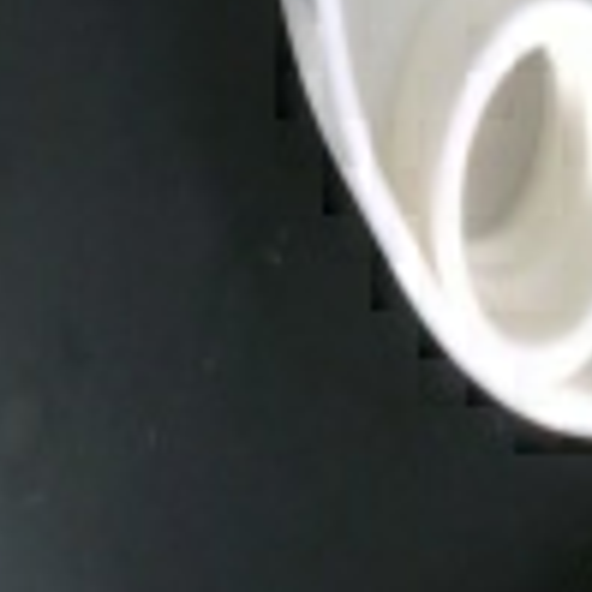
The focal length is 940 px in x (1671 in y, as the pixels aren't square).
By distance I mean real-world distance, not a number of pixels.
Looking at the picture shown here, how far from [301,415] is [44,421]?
1.76 inches

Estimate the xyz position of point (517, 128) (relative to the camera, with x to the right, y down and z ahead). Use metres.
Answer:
(0.036, -0.016, 0.158)

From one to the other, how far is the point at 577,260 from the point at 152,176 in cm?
6.7

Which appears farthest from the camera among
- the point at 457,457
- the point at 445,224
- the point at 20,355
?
the point at 457,457

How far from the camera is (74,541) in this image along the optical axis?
163 millimetres

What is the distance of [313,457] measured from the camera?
6.70 inches

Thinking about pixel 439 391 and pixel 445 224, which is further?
pixel 439 391

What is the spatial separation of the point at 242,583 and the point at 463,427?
0.043m

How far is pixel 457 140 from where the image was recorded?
0.131m

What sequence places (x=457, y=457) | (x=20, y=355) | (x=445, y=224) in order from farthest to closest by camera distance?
(x=457, y=457), (x=20, y=355), (x=445, y=224)

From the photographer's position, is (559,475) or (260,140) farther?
(559,475)

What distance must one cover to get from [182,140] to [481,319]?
0.165 ft

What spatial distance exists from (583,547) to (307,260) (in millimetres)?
65

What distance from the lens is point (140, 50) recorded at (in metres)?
0.149

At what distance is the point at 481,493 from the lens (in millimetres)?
179

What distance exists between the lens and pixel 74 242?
6.01 inches

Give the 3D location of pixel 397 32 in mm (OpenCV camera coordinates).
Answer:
(16, -23, 146)

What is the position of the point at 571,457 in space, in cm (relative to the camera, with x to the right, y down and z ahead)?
(5.1, 1.7, 18.1)

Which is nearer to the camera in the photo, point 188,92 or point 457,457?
point 188,92

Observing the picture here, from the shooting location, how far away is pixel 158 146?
0.500 feet

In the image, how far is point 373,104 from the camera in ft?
0.477

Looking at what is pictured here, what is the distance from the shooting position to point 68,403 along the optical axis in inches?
6.22

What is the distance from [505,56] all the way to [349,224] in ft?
0.127
